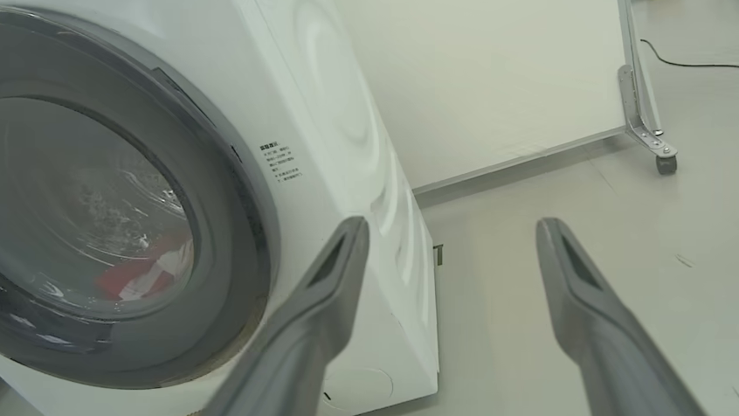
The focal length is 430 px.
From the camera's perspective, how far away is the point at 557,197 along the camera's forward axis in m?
1.056

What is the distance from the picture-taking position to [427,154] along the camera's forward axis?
114.7 cm

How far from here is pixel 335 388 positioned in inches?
26.40

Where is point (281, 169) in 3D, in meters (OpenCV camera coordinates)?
(-0.095, -0.043, 0.501)

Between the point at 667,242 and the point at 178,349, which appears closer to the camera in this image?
the point at 178,349

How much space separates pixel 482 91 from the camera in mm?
1054

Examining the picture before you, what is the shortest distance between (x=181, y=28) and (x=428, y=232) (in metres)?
0.751

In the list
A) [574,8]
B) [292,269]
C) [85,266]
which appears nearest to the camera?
[292,269]

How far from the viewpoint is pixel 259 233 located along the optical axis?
1.619ft

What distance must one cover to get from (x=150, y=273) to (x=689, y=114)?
1386 millimetres

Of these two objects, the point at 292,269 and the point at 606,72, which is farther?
the point at 606,72

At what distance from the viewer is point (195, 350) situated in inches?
22.85

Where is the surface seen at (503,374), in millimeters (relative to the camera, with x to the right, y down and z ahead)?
(217, 271, 678)

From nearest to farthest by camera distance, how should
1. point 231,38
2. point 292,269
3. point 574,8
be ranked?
point 231,38, point 292,269, point 574,8

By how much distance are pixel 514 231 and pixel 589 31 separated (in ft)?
1.639

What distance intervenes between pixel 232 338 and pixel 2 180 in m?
0.348

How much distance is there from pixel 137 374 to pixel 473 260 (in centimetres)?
66.2

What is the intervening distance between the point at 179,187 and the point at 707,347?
736 mm

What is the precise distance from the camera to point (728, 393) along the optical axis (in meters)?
0.497

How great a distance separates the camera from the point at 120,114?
0.475 metres

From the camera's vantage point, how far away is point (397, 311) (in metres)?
0.605

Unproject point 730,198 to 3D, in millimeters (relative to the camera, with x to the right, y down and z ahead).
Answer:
(747, -22, 800)

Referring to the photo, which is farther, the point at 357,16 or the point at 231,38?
the point at 357,16
